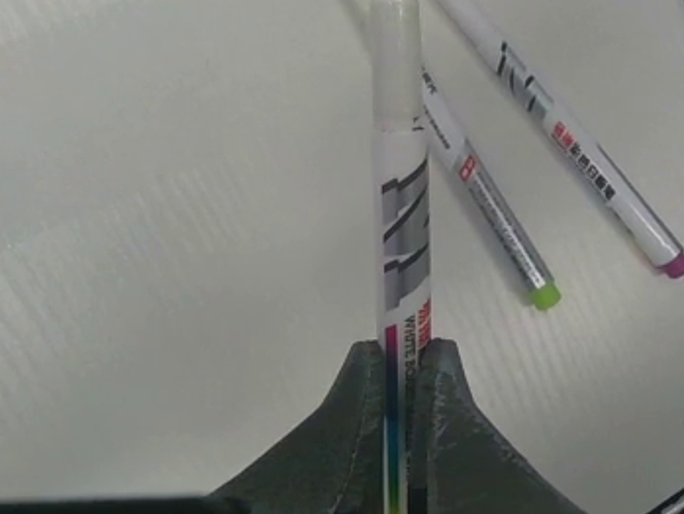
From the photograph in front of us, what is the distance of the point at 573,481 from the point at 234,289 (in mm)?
123

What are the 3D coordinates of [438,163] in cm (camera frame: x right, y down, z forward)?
(2.9, -2.8, 22.7)

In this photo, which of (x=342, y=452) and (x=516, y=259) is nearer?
(x=342, y=452)

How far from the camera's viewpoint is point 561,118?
0.749 feet

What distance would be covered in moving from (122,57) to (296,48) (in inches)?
1.83

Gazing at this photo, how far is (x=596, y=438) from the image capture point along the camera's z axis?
241mm

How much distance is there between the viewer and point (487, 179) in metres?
0.224

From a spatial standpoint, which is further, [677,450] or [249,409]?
[677,450]

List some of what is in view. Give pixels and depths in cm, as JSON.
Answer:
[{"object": "whitish pen", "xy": [396, 126], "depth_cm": 12.3}]

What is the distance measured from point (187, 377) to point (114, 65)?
0.282 ft

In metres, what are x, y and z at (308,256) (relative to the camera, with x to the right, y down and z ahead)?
(-0.009, 0.000, 0.222)

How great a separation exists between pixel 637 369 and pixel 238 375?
0.128 m

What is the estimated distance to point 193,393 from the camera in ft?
0.715

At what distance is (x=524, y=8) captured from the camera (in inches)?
9.06

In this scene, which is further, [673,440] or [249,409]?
[673,440]

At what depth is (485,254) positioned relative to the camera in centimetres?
23.1

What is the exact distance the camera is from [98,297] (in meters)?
0.213

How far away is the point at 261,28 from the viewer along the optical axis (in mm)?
217
